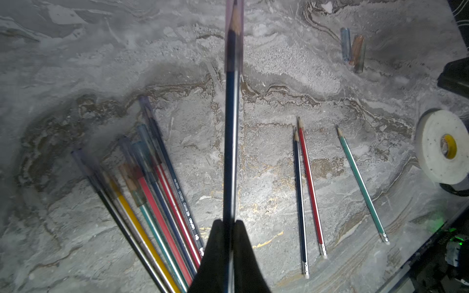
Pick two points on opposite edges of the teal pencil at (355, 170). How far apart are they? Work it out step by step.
True span ≈ 18.4 cm
Edges: (336, 127), (387, 244)
Span in pixels = √((387 - 336)² + (244 - 127)²) = 128 px
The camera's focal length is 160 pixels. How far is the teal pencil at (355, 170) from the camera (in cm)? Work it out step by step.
Depth = focal length × true span / span in pixels = 160 × 18.4 / 128 = 23.0 cm
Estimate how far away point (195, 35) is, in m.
0.212
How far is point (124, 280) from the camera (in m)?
0.174
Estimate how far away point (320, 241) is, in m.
0.223
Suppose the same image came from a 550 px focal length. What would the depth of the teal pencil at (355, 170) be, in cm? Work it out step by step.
Depth = focal length × true span / span in pixels = 550 × 18.4 / 128 = 79.1 cm
